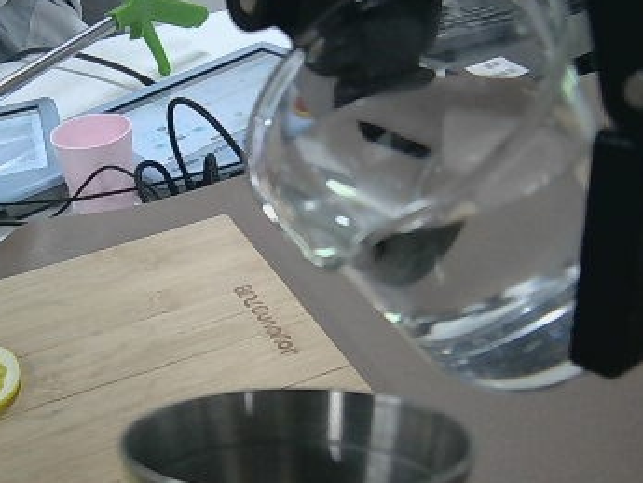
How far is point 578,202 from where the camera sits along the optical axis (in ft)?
0.428

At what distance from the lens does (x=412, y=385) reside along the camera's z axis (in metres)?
0.446

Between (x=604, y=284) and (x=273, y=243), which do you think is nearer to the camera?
(x=604, y=284)

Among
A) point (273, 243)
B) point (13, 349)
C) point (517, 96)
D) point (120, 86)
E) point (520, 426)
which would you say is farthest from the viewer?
point (120, 86)

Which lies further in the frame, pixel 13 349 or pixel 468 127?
pixel 13 349

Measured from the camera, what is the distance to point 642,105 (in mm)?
122

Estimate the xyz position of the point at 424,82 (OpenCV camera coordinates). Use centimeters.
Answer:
(1.5, -2.4, 13.4)

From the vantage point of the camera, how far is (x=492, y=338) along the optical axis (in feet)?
0.464

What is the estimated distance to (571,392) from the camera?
0.438 metres

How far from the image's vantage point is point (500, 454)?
40.6 centimetres

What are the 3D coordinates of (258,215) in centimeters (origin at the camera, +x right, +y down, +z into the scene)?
(-4.3, -1.8, 59.4)

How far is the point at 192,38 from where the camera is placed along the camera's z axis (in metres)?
1.197

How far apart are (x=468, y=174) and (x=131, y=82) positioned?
989 millimetres

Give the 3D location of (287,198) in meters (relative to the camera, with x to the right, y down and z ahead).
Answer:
(-0.005, -0.007, 0.141)

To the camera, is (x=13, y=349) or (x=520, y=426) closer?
(x=520, y=426)

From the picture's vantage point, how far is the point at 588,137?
0.130m

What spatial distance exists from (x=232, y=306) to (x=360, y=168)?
35.4 cm

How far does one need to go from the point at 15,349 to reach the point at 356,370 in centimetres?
18.4

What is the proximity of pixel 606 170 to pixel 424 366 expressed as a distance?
33.8cm

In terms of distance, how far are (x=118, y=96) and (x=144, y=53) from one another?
0.132m

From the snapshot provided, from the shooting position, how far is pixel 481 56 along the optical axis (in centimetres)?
13.1

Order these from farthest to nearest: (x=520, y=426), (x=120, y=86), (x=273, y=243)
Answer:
(x=120, y=86), (x=273, y=243), (x=520, y=426)
